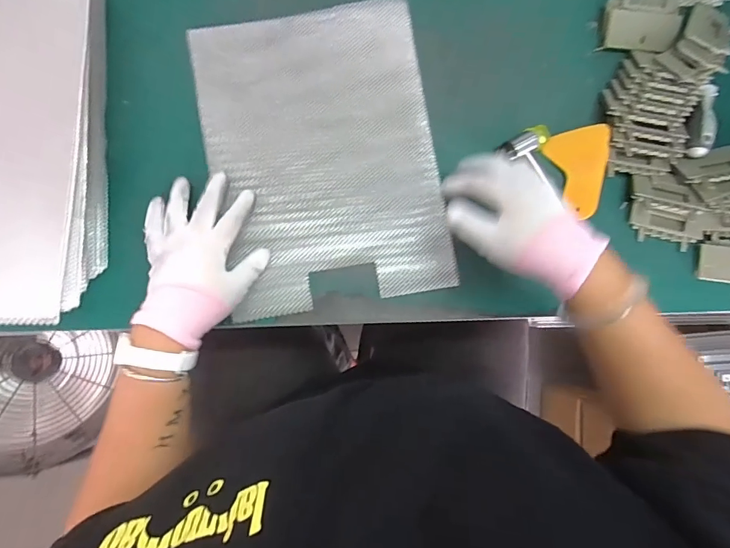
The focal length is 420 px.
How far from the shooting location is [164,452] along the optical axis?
0.383m

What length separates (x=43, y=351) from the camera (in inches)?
34.33

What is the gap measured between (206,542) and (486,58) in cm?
54.6

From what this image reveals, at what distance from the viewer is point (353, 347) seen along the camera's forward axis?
1.076 m

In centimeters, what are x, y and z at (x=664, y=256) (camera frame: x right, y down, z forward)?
(35.3, -2.0, 49.3)

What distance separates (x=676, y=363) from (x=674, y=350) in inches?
0.41

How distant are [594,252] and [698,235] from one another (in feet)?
0.791

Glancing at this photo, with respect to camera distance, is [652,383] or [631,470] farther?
[652,383]

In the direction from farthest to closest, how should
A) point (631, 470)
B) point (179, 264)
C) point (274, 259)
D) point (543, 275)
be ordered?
1. point (274, 259)
2. point (179, 264)
3. point (543, 275)
4. point (631, 470)

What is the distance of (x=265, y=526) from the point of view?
0.240 meters

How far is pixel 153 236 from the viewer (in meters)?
0.436

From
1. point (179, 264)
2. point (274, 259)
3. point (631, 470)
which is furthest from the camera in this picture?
point (274, 259)

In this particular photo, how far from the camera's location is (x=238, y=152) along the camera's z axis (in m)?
0.466

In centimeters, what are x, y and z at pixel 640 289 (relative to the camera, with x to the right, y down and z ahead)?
(22.6, 1.3, 34.4)

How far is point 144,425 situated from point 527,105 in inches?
20.68

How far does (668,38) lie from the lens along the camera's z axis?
47.8cm

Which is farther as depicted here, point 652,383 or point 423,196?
point 423,196

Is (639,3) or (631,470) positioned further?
(639,3)

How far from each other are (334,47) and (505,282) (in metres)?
0.323

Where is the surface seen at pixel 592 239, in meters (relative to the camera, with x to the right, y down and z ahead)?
(0.194, -0.030, 0.358)

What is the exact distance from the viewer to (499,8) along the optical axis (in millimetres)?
495

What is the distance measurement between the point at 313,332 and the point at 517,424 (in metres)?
0.388

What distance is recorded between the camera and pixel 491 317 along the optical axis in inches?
18.58
